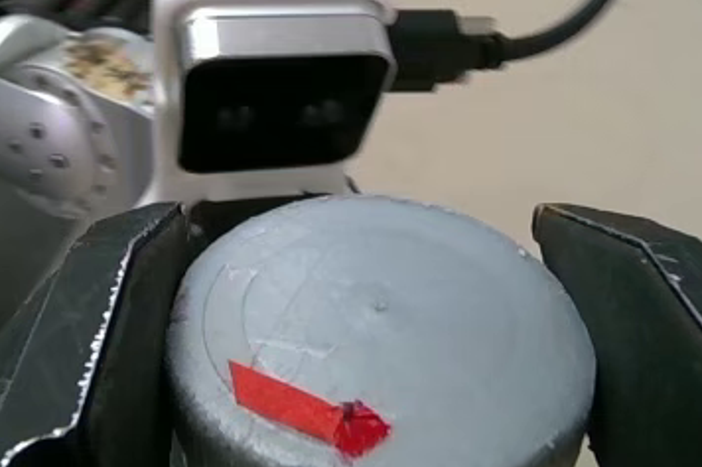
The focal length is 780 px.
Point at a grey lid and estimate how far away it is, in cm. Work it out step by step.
Location: (383, 349)
Edges: (172, 315), (581, 440)
Size in the image = √((581 − 172)² + (440 − 315)²) = 428 px
True size ≈ 4.3 cm
Depth = focal length × true size / size in the image = 780 × 4.3 / 428 = 7.8 cm
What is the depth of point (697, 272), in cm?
7.3
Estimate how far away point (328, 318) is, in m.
0.082
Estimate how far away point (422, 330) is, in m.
0.081
